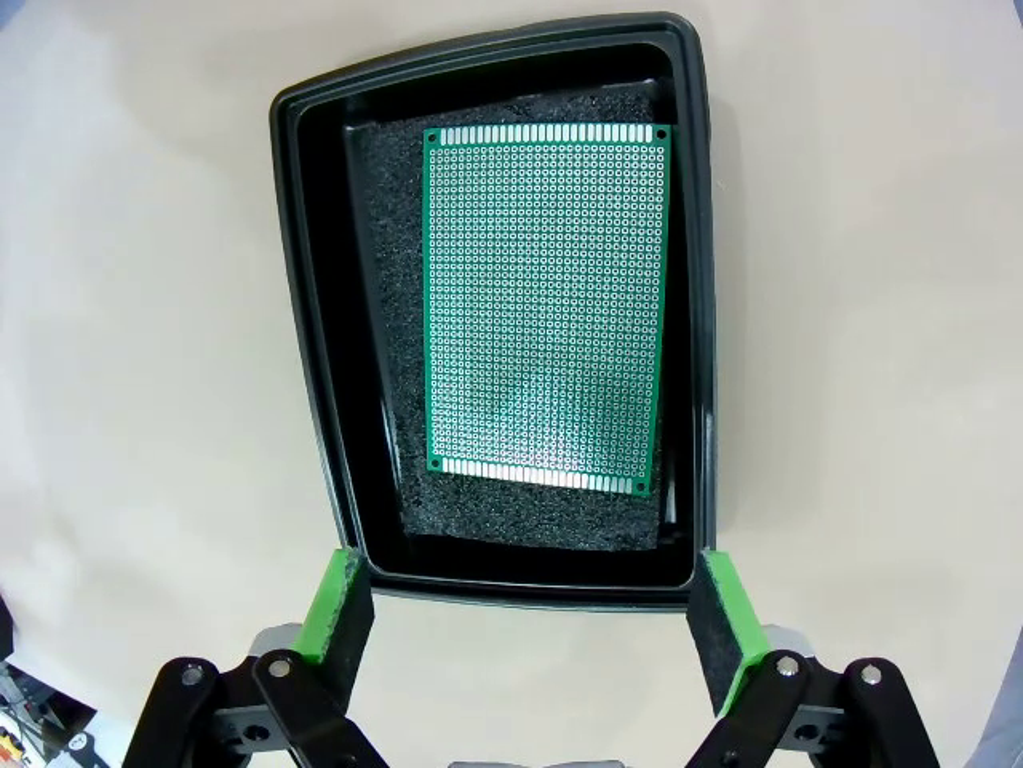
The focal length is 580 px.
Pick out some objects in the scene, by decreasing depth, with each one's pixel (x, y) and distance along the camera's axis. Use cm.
- black plastic tray: [341, 340]; 19.7 cm
- green perforated circuit board: [545, 245]; 18.0 cm

